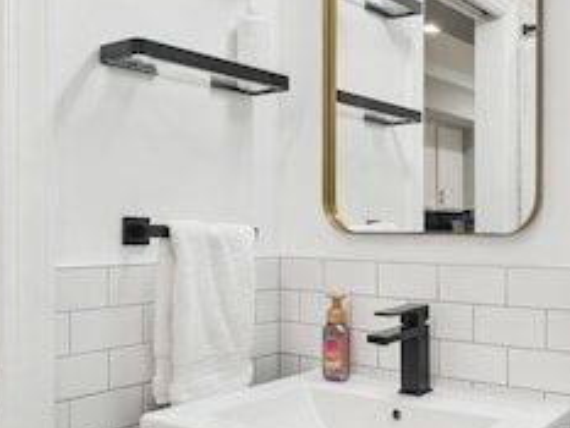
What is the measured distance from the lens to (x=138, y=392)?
5.26ft

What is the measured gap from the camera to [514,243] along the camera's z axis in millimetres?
1492

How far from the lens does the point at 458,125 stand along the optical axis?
5.20 ft

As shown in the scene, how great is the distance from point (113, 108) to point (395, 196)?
658 mm

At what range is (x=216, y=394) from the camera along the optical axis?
1.61 m

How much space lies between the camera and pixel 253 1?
1.87 m

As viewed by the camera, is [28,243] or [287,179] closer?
[28,243]

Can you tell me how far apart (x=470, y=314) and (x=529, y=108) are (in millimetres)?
473

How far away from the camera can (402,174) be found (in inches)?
67.3

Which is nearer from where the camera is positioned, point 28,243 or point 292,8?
point 28,243

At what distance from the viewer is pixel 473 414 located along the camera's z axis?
139cm

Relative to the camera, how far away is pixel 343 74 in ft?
6.04

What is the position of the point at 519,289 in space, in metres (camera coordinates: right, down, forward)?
(0.51, 0.16, 1.47)

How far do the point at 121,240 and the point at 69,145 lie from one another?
221 millimetres

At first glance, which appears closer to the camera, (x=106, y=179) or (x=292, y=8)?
(x=106, y=179)

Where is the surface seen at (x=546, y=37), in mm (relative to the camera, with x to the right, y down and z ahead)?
(563, -378, 1451)

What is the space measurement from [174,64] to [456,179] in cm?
67

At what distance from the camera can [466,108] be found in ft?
5.15

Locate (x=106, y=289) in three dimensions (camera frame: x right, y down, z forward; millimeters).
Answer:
(-347, 154, 1539)

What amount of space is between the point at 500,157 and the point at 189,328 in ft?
2.51

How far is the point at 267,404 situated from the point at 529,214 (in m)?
0.71
